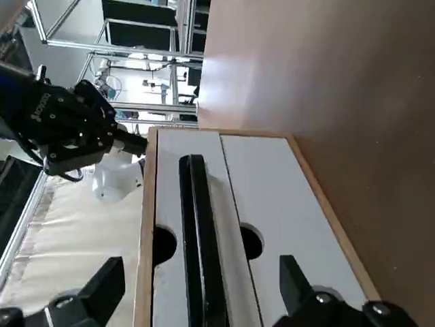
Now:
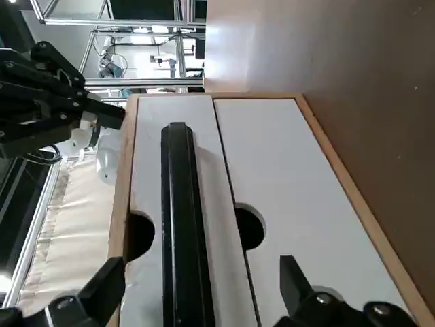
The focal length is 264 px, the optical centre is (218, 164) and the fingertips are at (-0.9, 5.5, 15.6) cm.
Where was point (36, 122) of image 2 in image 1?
[80, 147]
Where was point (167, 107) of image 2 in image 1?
[183, 140]
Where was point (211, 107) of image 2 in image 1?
[219, 141]
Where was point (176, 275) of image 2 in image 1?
[203, 274]
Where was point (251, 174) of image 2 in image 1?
[252, 199]
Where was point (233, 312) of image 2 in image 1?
[241, 308]
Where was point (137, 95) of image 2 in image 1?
[156, 127]
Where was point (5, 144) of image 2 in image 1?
[53, 163]
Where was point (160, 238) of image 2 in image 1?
[181, 247]
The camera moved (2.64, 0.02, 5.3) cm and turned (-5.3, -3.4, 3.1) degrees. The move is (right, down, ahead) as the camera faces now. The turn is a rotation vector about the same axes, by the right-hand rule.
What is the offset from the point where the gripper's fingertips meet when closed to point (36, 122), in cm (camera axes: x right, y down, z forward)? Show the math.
In image 1: (80, 147)
Lens distortion: small
Corrected for the turn = (80, 147) rotated by (5.3, 3.4, -3.1) degrees = (97, 130)
Disparity in x = 97 - 36 = 61 px
Pixels from centre = 97 - 218 = -121 px
Depth = (focal length × move right - pixels from centre × move ahead) / disparity = (264 × 2.64 - (-121) × 5.3) / 61 = (696.96 - (-641.3)) / 61 = 1338.26 / 61 = 21.9 cm
Right of the camera = (x - centre x) × depth / focal length = (36 - 218) × 21.9 / 264 = -15.1 cm
Down from the camera = (y - centre y) × depth / focal length = (122 - 164) × 21.9 / 264 = -3.5 cm
Offset = (right, down, depth) - fingertips = (-15.1, -3.5, 21.9) - (-0.9, 5.5, 15.6) = (-14.2, -9.0, 6.3) cm
If I closed now, would that point be between the fingertips? no
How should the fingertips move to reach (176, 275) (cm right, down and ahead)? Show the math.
In image 1: (203, 274)
Lens distortion: small
Corrected for the turn = (203, 274) rotated by (5.3, 3.4, -3.1) degrees = (224, 246)
Disparity in x = 224 - 176 = 48 px
Pixels from centre = 224 - 218 = 6 px
Depth = (focal length × move right - pixels from centre × move ahead) / disparity = (264 × 2.64 - 6 × 5.3) / 48 = (696.96 - 31.8) / 48 = 665.16 / 48 = 13.9 cm
Right of the camera = (x - centre x) × depth / focal length = (176 - 218) × 13.9 / 264 = -2.2 cm
Down from the camera = (y - centre y) × depth / focal length = (275 - 164) × 13.9 / 264 = 5.8 cm
Offset = (right, down, depth) - fingertips = (-2.2, 5.8, 13.9) - (-0.9, 5.5, 15.6) = (-1.3, 0.3, -1.7) cm
If I closed now, would that point be between the fingertips? yes
